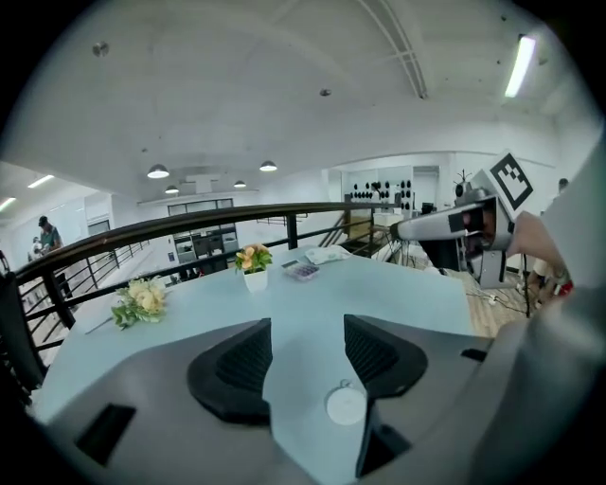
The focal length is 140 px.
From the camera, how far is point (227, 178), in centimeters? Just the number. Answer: 508.8
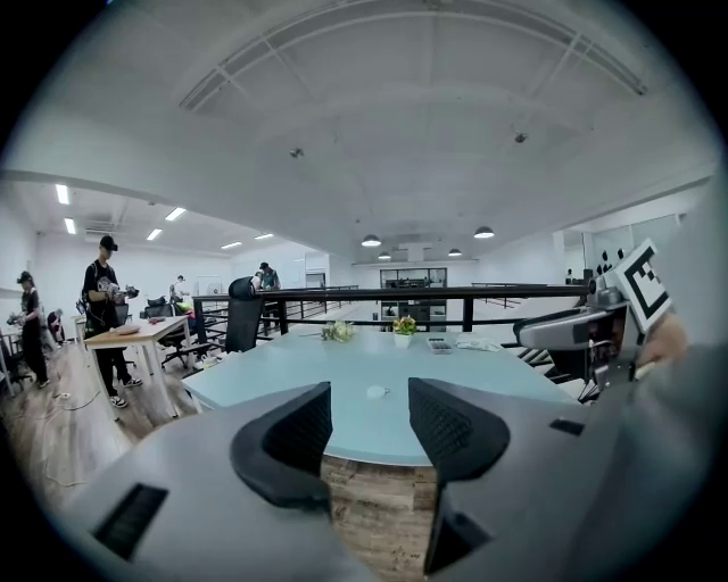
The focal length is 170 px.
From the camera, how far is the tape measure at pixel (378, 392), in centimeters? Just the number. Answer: 43.3
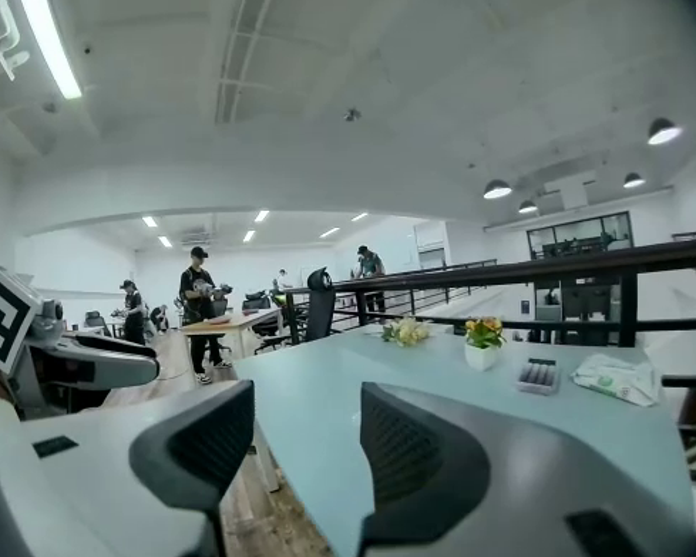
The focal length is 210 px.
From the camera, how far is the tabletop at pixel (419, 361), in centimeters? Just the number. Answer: 67.7
